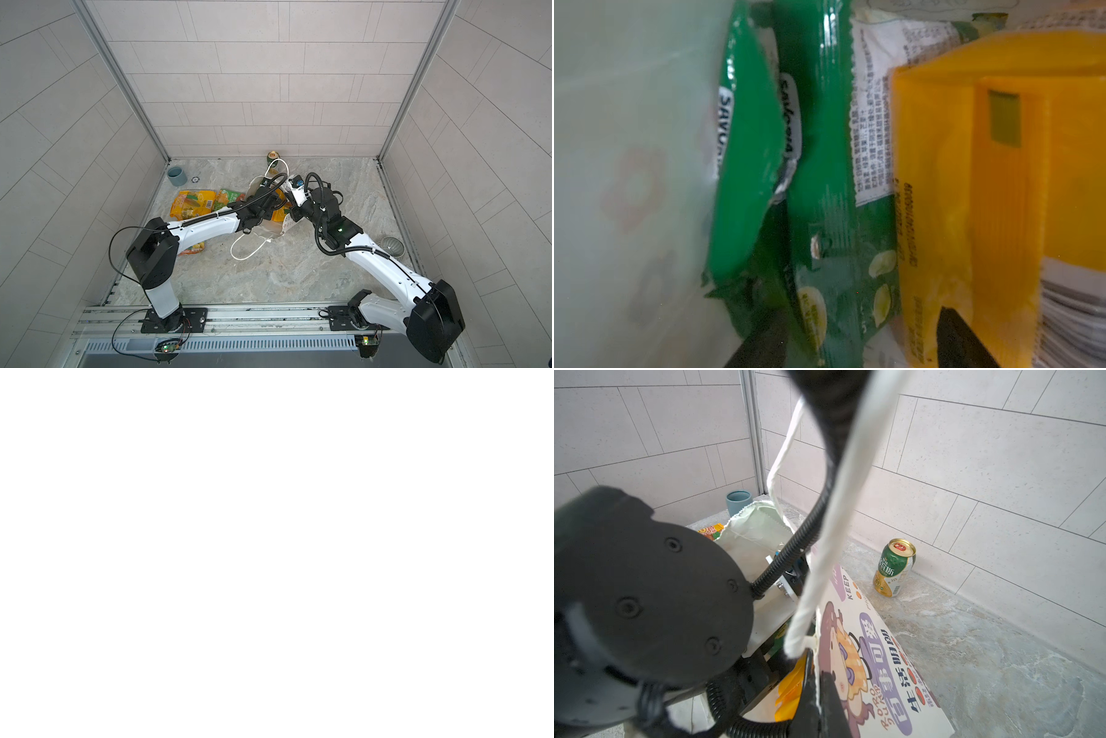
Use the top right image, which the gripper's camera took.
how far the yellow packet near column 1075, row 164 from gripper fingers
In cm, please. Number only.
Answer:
7.4
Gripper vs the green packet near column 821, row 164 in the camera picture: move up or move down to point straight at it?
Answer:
up
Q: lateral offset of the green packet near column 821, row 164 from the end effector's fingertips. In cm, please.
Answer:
left by 1.1
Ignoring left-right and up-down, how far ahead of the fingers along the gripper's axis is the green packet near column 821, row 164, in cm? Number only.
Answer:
2.1
